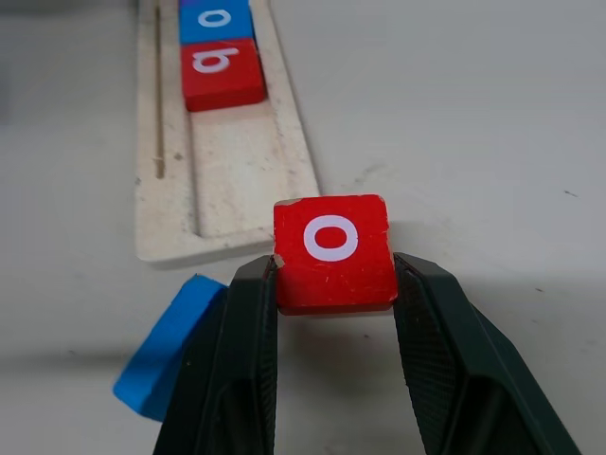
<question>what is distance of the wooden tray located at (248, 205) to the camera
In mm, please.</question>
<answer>The wooden tray located at (248, 205) is at a depth of 128 mm.</answer>
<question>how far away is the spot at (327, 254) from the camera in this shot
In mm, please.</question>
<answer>From the lens, the spot at (327, 254) is about 95 mm away.</answer>
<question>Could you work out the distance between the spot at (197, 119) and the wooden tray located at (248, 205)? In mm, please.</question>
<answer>The spot at (197, 119) and the wooden tray located at (248, 205) are 46 mm apart.</answer>
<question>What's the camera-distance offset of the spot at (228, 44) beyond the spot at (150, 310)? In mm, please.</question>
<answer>The offset in depth of the spot at (228, 44) relative to the spot at (150, 310) is 46 mm.</answer>
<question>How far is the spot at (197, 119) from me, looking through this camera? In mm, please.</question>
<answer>The estimated depth of the spot at (197, 119) from the camera is 148 mm.</answer>
